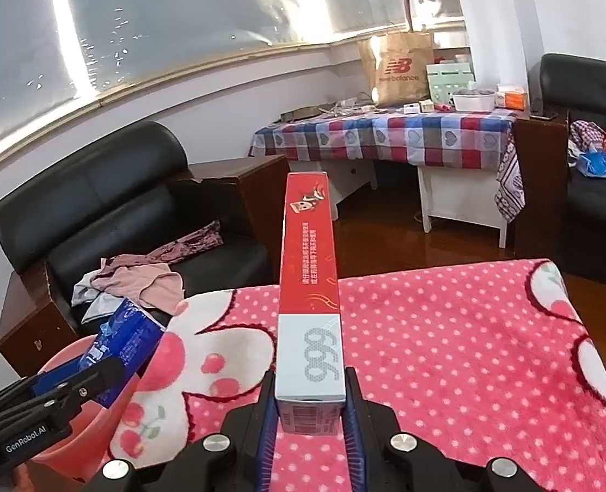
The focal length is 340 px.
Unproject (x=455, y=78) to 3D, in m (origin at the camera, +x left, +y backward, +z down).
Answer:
(-0.655, -1.235, -0.759)

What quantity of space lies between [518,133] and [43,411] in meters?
1.192

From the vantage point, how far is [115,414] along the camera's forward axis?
0.299 m

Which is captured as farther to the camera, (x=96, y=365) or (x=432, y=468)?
(x=96, y=365)

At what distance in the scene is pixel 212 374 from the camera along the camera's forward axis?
346mm

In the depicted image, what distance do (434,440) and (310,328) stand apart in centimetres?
19.3

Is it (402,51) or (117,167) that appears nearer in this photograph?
(117,167)

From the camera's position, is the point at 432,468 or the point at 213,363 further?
the point at 213,363

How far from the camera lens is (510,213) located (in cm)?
101.3

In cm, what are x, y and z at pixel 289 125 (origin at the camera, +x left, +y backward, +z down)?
(7.0, -164.2, -61.9)

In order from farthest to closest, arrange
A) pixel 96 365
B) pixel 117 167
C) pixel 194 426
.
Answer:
pixel 117 167 → pixel 194 426 → pixel 96 365

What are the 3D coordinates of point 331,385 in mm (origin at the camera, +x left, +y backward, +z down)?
(-9, -99, 44)

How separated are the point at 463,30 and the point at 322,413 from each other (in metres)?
1.948

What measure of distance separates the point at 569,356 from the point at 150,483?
336mm

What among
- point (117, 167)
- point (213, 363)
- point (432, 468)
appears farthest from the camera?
point (117, 167)

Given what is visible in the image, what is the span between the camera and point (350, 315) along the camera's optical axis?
0.378 meters

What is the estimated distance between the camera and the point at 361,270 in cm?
132.2

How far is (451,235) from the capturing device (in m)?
1.370

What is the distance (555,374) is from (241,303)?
37.9 cm

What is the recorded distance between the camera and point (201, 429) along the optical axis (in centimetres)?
28.5

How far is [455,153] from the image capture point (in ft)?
3.653

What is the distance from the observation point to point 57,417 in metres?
0.118

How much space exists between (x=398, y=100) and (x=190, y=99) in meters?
0.983
